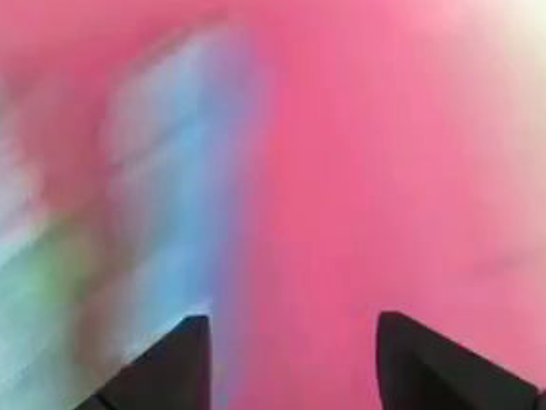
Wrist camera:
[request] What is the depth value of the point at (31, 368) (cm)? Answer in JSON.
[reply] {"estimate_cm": 17.6}
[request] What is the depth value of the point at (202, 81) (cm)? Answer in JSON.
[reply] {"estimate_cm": 21.2}
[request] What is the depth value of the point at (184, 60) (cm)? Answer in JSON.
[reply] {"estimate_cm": 21.2}
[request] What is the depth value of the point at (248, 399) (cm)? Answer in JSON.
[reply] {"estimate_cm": 19.8}
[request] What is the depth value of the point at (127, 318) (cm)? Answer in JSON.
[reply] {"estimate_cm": 18.8}
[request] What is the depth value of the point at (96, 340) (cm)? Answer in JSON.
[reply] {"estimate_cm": 18.4}
